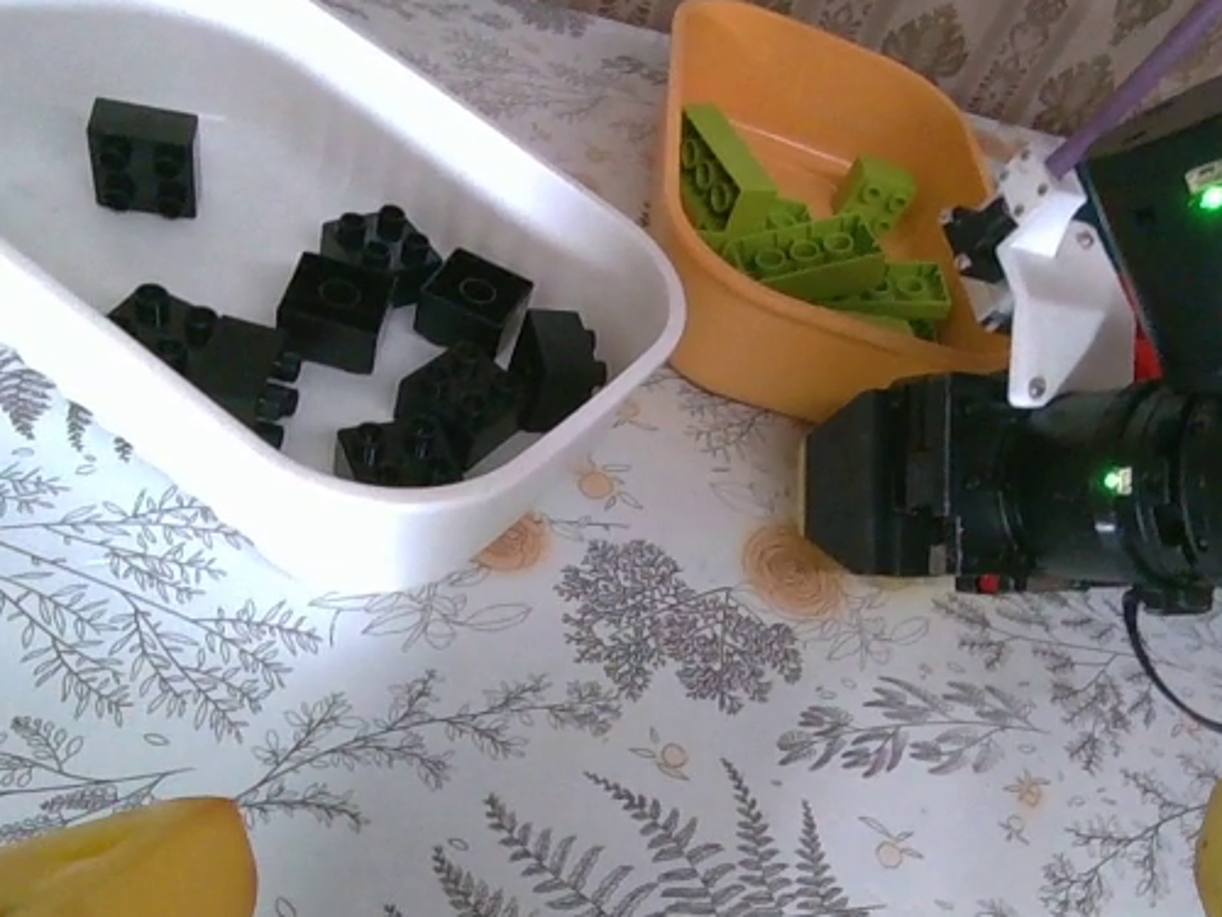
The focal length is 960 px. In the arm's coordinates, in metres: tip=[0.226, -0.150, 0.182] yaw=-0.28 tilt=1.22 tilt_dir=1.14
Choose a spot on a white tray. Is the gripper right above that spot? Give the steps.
White tray: pixel (639, 304)
Going straight down, the gripper lands: below the picture
Error right in the picture ~ 0.017 m
Error up in the picture ~ 0.234 m
Picture right, in the arm's axes = (cos(yaw), sin(yaw)) = (cos(-0.28), sin(-0.28)) = (0.961, -0.276)
Picture up, in the arm's axes = (-sin(yaw), cos(yaw)) = (0.276, 0.961)
Move = error right * picture right + error up * picture up = 0.017 * (0.961, -0.276) + 0.234 * (0.276, 0.961) = (0.081, 0.220) m
Goal = tip + move = (0.226, -0.150) + (0.081, 0.220) = (0.307, 0.070) m
Distance to move = sqrt(0.081**2 + 0.220**2) = 0.234 m
Lined up (within 0.02 m)? 0.234 >= 0.02, so no
